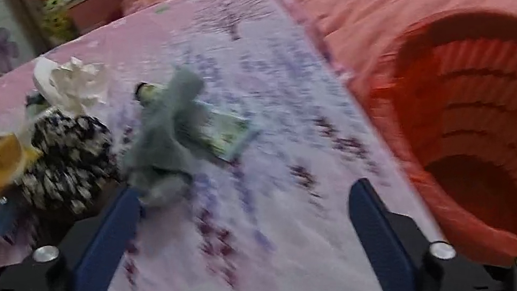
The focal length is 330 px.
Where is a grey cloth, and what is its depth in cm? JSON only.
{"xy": [160, 161], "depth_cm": 21.7}
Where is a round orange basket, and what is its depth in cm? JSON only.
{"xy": [511, 126], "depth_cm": 30.9}
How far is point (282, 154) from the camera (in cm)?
22.1
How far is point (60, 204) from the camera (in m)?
0.208
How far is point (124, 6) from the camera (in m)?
1.453
